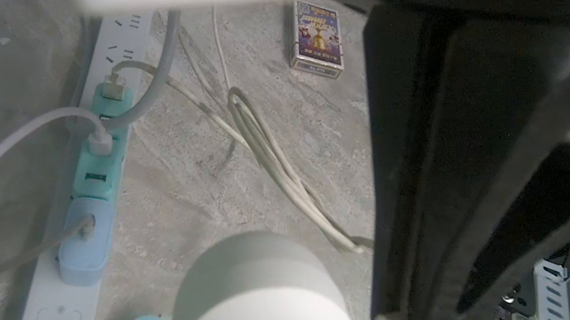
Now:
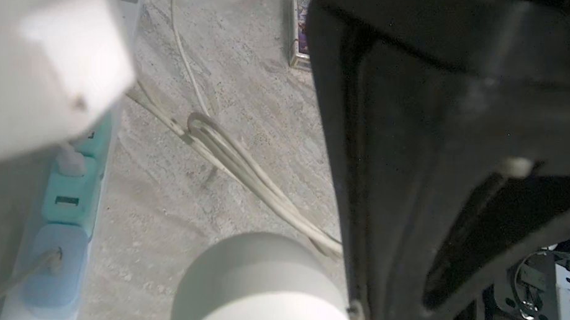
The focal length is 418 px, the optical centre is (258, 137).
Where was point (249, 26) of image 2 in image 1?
[253, 29]
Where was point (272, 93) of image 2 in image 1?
[274, 91]
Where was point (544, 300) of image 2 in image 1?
[522, 285]
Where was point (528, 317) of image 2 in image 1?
[507, 300]
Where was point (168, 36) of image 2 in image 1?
[178, 36]
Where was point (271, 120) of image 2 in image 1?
[273, 116]
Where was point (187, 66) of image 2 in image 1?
[196, 64]
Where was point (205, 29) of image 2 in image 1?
[213, 31]
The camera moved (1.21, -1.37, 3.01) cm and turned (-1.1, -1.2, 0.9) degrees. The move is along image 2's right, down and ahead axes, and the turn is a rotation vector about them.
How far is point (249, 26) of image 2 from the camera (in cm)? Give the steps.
In image 1: (253, 29)
Lens distortion: small, but non-square pixels can throw off triangulation
Depth by eye ≈ 44.9 cm
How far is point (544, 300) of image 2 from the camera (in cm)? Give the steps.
In image 1: (522, 285)
Lens distortion: small, but non-square pixels can throw off triangulation
Depth by eye ≈ 38.2 cm
